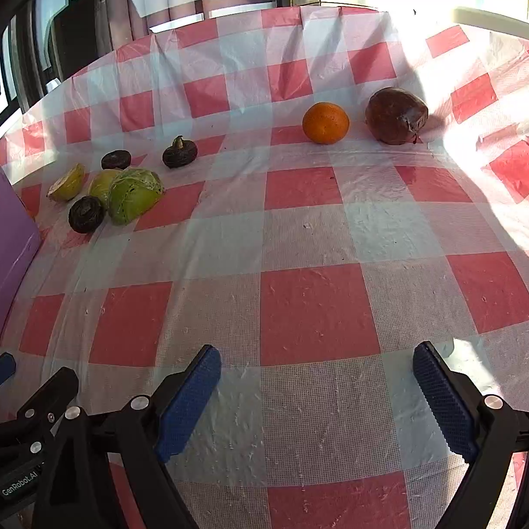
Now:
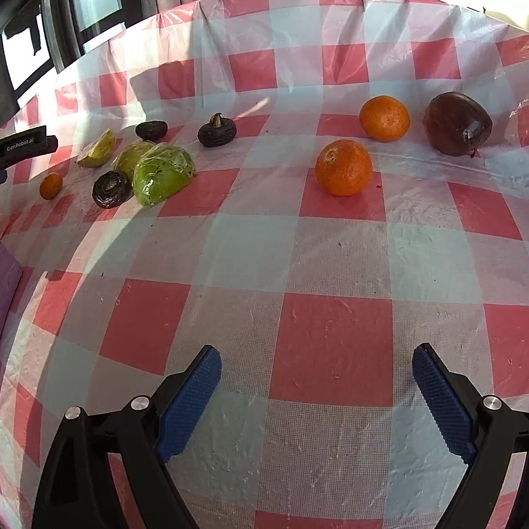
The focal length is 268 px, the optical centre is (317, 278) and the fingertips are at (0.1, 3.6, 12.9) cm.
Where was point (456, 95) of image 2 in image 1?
[392, 89]
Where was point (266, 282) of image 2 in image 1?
[243, 267]
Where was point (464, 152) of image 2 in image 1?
[406, 139]
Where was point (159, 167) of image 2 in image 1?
[132, 186]
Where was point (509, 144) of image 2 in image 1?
[446, 125]
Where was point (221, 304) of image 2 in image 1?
[203, 293]
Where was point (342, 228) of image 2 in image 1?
[305, 214]
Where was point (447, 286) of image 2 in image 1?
[408, 245]
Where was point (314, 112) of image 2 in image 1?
[266, 127]
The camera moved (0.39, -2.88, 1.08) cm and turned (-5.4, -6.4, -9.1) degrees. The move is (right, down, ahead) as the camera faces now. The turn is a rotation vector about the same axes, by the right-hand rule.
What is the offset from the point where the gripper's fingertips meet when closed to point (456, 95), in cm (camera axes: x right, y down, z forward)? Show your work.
In image 1: (392, 89)
Lens distortion: too large to triangulate
Depth ≈ 17.0 cm
Right of the camera ≈ 12.2 cm
Down from the camera ≈ -16.0 cm
From the fingertips = (right, down, depth) − fingertips = (12.2, -16.0, 17.0) − (0.1, 3.6, 12.9) = (12.1, -19.6, 4.1) cm
Between the fingers? no
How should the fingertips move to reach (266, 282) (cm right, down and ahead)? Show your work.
In image 1: (243, 267)
Lens distortion: small
With the camera's turn undone = (243, 267) rotated by (5.4, 6.4, 9.1) degrees = (278, 233)
Disparity in y = 233 − 282 = -49 px
Pixels from centre = 233 − 278 = -45 px
Depth = (focal length × move down − pixels from centre × move ahead) / disparity = (268 × (-2.88) − (-45) × 1.08) / (-49) = (-771.84 − (-48.6)) / (-49) = -723.24 / (-49) = 14.8 cm
Right of the camera = (x − centre x) × depth / focal length = (266 − 317) × 14.8 / 268 = -2.8 cm
Down from the camera = (y − centre y) × depth / focal length = (282 − 278) × 14.8 / 268 = 0.2 cm
From the fingertips = (right, down, depth) − fingertips = (-2.8, 0.2, 14.8) − (0.1, 3.6, 12.9) = (-2.9, -3.4, 1.9) cm
Between the fingers? no
